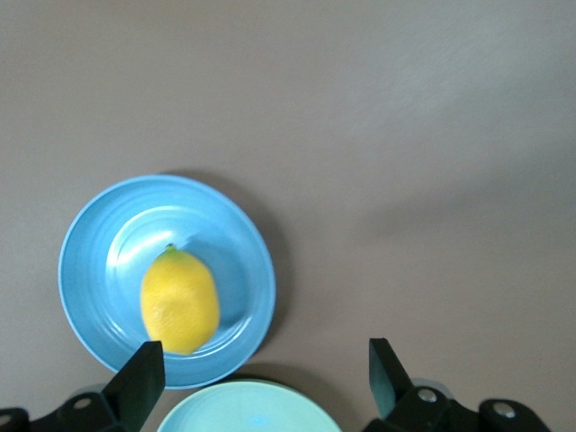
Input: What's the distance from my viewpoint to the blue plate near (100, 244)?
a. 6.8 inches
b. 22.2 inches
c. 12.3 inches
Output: c
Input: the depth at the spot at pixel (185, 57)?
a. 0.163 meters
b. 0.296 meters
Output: b
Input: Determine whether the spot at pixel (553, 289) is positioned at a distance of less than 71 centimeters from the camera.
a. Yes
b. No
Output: a
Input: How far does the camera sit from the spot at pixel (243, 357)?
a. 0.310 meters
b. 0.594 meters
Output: a
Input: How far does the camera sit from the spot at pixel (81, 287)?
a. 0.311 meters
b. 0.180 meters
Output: a
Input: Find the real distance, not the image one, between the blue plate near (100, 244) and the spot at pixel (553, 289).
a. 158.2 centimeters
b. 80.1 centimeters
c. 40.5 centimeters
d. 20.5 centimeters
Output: c
